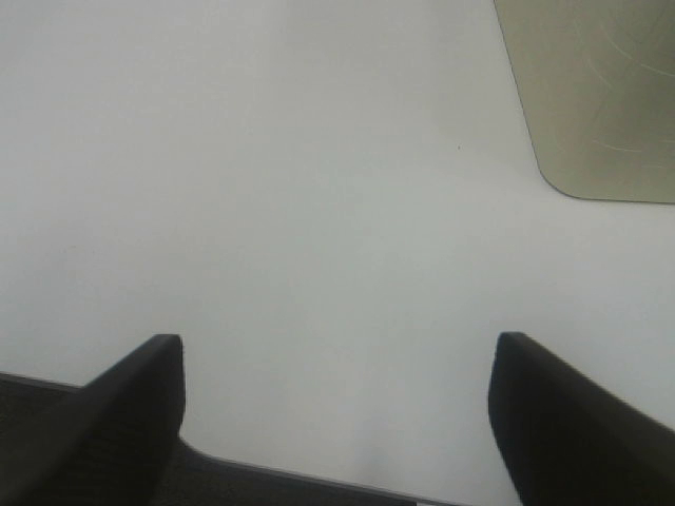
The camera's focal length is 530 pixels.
Question: Need depth of point [609, 214] from the camera. Measure in inches. A rough figure will do. Return JSON.
Answer: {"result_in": 17}

Question: If you measured straight from point [548, 192] to point [609, 214] with a ruler, what would you get? Measure in inches. A rough figure will do. Return JSON.
Answer: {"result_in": 2}

Question: If I'm looking through this camera, how far away is point [541, 283]? Measure in inches. A rough figure will do. Return JSON.
Answer: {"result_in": 15}

Question: Quick one: point [599, 451] or point [266, 331], which is farther out from the camera? Return JSON.
Answer: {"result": "point [266, 331]"}

Question: Is point [339, 486] farther from the camera than point [124, 133], or is it the other way around? Return JSON.
Answer: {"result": "point [124, 133]"}

